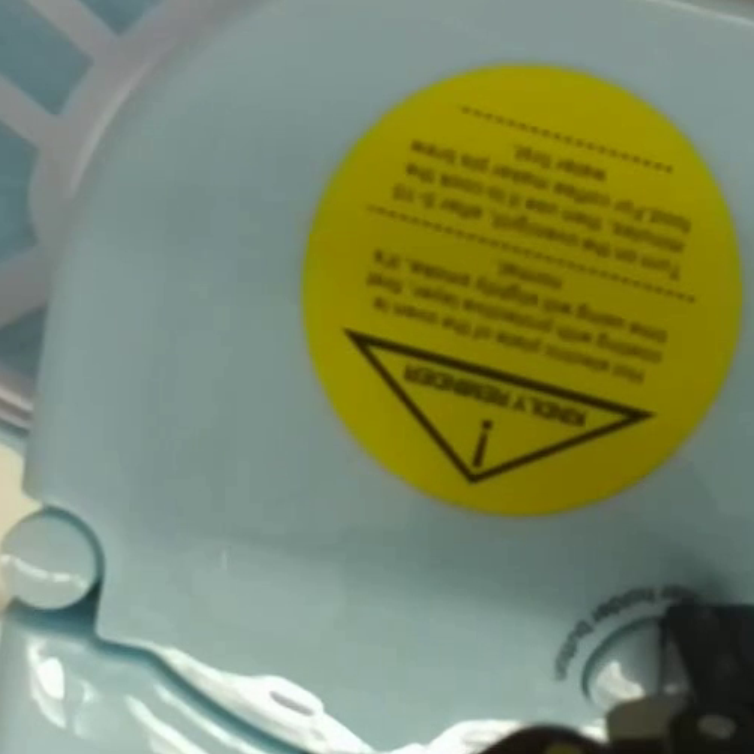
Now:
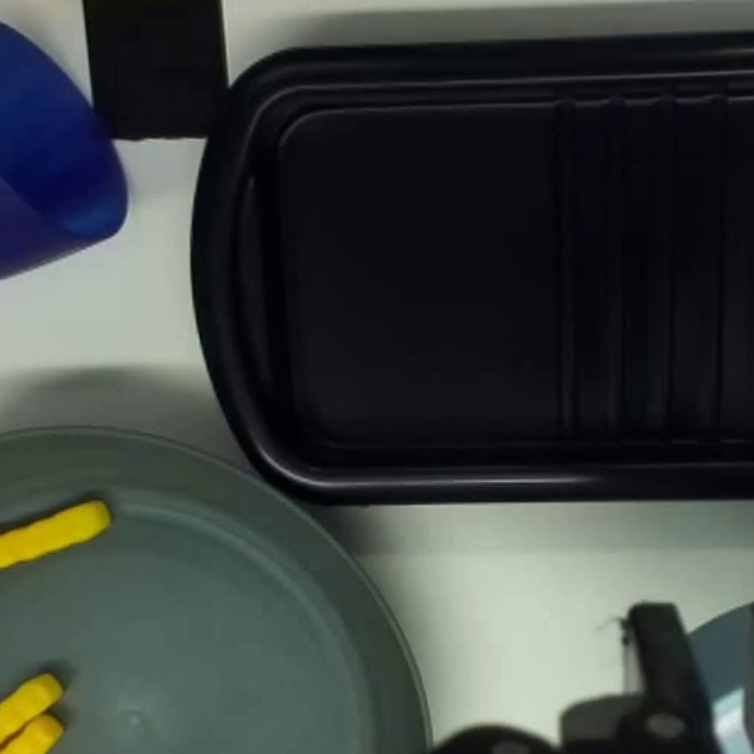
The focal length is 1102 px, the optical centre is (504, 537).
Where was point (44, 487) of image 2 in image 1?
out of view
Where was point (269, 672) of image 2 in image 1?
out of view
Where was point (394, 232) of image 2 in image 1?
out of view
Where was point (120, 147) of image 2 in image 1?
out of view
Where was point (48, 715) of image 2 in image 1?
out of view
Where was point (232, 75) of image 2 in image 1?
out of view
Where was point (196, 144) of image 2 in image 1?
out of view
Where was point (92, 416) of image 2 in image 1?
out of view
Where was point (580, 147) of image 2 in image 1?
out of view
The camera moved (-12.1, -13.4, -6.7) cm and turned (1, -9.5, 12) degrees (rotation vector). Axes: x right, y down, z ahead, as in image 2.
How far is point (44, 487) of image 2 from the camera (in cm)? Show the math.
In image 1: out of view, so can't triangulate
Depth ≈ 42.3 cm
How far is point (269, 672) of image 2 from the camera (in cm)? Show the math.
In image 1: out of view, so can't triangulate
Depth ≈ 44.5 cm
